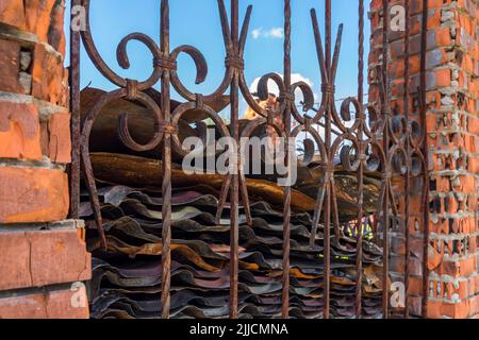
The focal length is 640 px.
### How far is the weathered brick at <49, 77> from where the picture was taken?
About 81.2 cm

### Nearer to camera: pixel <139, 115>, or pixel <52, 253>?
Pixel <52, 253>

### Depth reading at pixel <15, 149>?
About 76.9 cm

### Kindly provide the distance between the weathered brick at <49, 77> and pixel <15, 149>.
About 10.6 cm

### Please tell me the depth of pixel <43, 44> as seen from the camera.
About 80.0 cm

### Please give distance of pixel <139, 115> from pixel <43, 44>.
About 26.2 cm

